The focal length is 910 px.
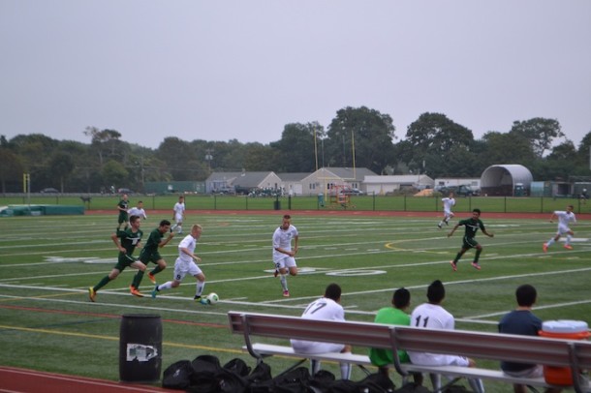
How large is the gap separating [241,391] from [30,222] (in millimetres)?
50937

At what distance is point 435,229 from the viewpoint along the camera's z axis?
154 ft

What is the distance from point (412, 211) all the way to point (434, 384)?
60567 millimetres

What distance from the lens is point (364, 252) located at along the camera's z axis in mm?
32594

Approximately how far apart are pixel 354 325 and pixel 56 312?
10.2 metres

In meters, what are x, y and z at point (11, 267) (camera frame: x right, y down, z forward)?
(-8.76, 2.19, 28.12)

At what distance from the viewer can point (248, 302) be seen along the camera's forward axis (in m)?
19.7

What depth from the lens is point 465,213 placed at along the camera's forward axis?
220 feet

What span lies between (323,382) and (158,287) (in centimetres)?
1110

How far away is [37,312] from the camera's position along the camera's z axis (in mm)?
18484

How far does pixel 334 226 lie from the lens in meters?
49.9

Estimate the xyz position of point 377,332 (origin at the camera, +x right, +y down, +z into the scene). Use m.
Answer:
(0.87, 1.44, 9.67)

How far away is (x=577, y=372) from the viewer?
840cm

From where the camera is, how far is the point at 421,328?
9406 mm

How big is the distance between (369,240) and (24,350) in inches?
1011

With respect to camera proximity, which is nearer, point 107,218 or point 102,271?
point 102,271

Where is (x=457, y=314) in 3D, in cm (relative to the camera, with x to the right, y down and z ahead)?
(314, 227, 1764)

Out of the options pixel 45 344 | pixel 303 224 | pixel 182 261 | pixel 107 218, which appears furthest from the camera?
pixel 107 218

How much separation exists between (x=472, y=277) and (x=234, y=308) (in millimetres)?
8294

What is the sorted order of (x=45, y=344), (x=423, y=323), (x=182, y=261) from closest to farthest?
1. (x=423, y=323)
2. (x=45, y=344)
3. (x=182, y=261)

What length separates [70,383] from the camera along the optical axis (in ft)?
38.0

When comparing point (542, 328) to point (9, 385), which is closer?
point (542, 328)

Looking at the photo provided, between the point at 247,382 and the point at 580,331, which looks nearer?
the point at 580,331
